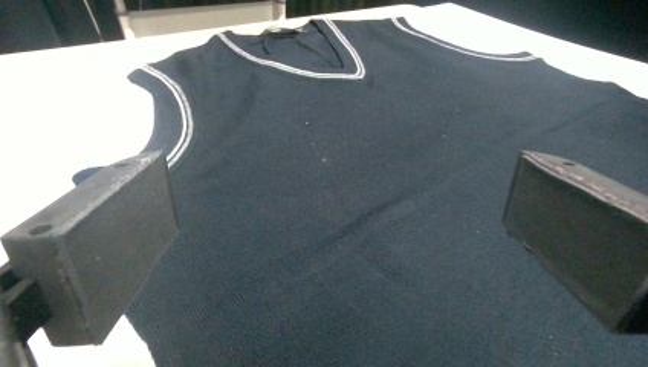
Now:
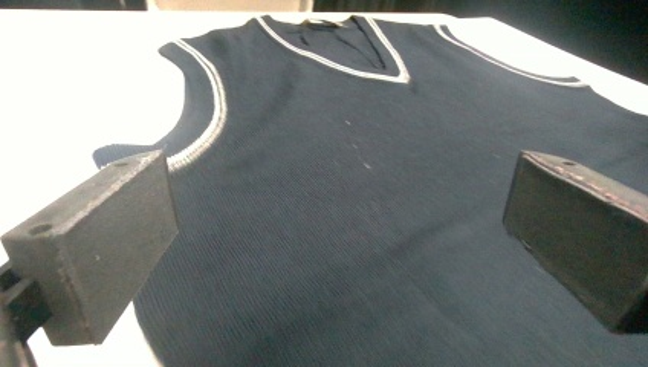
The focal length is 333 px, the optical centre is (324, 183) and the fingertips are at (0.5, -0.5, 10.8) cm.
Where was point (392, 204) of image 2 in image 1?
[344, 191]
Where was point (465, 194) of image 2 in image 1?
[412, 174]
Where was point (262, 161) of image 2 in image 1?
[226, 167]
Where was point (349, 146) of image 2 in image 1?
[307, 144]
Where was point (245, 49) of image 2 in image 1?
[208, 66]
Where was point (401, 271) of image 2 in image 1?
[350, 247]
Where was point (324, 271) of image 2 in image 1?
[283, 254]
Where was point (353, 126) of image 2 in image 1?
[312, 125]
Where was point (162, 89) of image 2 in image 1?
[133, 113]
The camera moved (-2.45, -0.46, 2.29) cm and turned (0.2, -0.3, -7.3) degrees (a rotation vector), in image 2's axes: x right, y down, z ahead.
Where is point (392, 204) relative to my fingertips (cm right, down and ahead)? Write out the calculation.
Same point in image 1: (344, 191)
Lens distortion: small
Without the rotation = (344, 191) rotated by (-0.2, 0.3, 7.3) degrees = (344, 195)
Disparity in x = 344 - 392 = -48 px
Pixels from centre = 344 - 324 = 20 px
Depth = (focal length * move right - pixels from centre * move ahead) / disparity = (333 * (-2.45) - 20 * 2.29) / (-48) = (-815.85 - 45.8) / (-48) = -861.65 / (-48) = 18.0 cm
Right of the camera = (x - centre x) * depth / focal length = (392 - 324) * 18.0 / 333 = 3.7 cm
Down from the camera = (y - centre y) * depth / focal length = (204 - 183) * 18.0 / 333 = 1.1 cm
From the fingertips = (right, down, depth) - fingertips = (3.7, 1.1, 18.0) - (0.5, -0.5, 10.8) = (3.2, 1.6, 7.2) cm
Between the fingers? no
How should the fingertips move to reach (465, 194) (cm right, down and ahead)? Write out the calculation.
Same point in image 1: (412, 174)
Lens distortion: small
Without the rotation = (412, 174) rotated by (-0.2, 0.3, 7.3) degrees = (414, 187)
Disparity in x = 414 - 465 = -51 px
Pixels from centre = 414 - 324 = 90 px
Depth = (focal length * move right - pixels from centre * move ahead) / disparity = (333 * (-2.45) - 90 * 2.29) / (-51) = (-815.85 - 206.1) / (-51) = -1021.95 / (-51) = 20.0 cm
Right of the camera = (x - centre x) * depth / focal length = (465 - 324) * 20.0 / 333 = 8.5 cm
Down from the camera = (y - centre y) * depth / focal length = (194 - 183) * 20.0 / 333 = 0.7 cm
From the fingertips = (right, down, depth) - fingertips = (8.5, 0.7, 20.0) - (0.5, -0.5, 10.8) = (8.0, 1.2, 9.2) cm
Between the fingers? no
